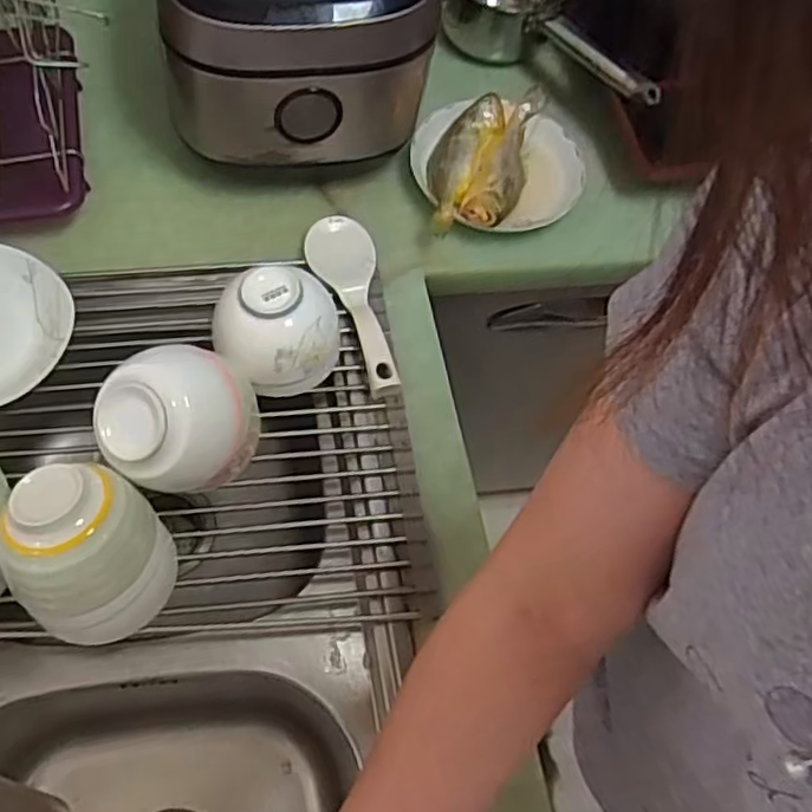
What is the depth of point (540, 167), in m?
0.783
